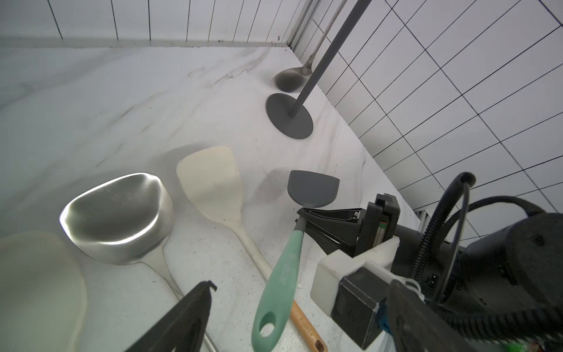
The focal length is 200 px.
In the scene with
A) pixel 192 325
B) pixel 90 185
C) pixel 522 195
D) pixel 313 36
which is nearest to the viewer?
pixel 192 325

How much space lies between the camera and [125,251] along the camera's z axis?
230 mm

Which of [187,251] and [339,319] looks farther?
[187,251]

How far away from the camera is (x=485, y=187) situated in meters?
0.54

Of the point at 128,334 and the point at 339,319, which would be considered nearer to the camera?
the point at 339,319

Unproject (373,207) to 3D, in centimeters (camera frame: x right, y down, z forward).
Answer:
(7.8, 2.7, 18.9)

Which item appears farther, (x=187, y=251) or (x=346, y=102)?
(x=346, y=102)

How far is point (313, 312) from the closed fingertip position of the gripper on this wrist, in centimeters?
29.0

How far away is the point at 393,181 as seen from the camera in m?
0.70

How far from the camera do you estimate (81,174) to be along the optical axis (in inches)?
9.95

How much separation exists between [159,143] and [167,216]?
0.403ft

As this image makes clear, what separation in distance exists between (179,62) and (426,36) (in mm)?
590

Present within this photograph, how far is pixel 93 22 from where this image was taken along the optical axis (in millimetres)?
342

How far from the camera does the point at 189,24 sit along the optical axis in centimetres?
44.9

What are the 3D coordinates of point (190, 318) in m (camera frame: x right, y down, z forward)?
(-0.040, 0.052, 0.078)

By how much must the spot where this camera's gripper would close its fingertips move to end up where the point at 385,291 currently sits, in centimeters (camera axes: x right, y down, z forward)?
(5.9, 1.7, 2.9)

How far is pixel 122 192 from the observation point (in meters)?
0.23

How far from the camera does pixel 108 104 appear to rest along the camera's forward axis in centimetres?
30.5

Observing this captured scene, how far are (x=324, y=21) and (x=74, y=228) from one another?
0.76 metres

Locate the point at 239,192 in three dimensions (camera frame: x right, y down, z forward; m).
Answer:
(-0.090, 0.026, 0.342)

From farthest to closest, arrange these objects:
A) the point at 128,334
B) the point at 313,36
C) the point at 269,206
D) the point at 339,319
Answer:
1. the point at 313,36
2. the point at 269,206
3. the point at 128,334
4. the point at 339,319

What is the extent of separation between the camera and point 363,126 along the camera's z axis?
69.1cm

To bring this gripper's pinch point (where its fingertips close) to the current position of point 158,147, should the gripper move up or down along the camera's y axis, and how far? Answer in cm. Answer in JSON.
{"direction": "up", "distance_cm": 9.5}

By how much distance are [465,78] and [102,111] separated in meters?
0.75

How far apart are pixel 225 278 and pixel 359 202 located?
0.37 m

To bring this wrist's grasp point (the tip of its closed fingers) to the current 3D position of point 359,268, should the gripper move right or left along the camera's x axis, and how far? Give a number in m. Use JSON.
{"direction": "right", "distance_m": 0.049}

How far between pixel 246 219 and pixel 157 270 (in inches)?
5.42
